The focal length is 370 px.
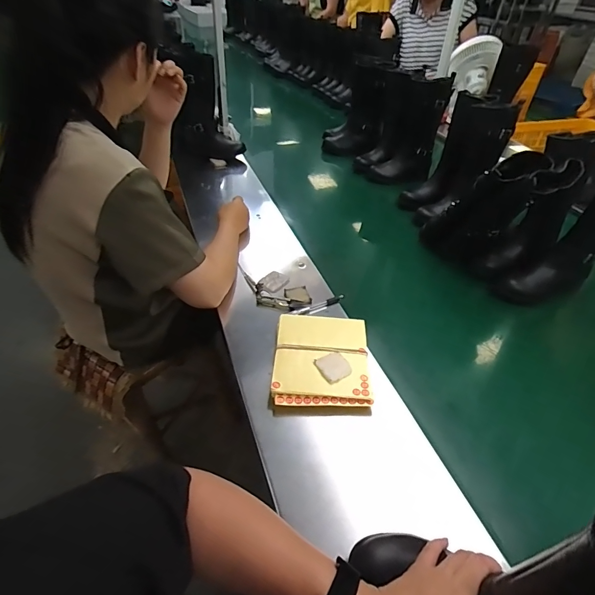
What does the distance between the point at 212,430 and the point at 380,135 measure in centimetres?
116.3

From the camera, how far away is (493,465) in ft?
1.775

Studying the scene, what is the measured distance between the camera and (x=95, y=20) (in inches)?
26.68

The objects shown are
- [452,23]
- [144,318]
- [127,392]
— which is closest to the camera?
[144,318]

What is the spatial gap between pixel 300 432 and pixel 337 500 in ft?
0.342

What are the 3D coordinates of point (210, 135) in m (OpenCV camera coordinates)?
(-0.304, -0.565, 1.302)

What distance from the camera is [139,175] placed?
626 millimetres

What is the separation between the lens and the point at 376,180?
1273 millimetres

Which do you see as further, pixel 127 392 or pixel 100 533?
pixel 127 392

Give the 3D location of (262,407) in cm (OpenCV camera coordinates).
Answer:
(-5.5, 17.5, 59.7)

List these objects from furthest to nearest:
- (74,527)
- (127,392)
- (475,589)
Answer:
(127,392) → (475,589) → (74,527)

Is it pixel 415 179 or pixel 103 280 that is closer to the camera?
pixel 103 280

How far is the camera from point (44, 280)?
2.665 feet

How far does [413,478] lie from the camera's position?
1.826 feet

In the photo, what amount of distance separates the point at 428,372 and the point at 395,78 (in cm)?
93.5

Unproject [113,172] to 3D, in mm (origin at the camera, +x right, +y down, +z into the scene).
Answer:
(-322, -219, 653)

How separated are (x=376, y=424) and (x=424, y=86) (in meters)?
0.986

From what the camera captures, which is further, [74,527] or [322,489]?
[322,489]

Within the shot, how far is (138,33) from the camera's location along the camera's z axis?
596 millimetres

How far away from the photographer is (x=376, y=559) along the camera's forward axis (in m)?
0.397

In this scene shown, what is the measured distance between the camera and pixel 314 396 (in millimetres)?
585

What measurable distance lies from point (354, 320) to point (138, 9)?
0.625m

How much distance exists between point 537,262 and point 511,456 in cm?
45.3
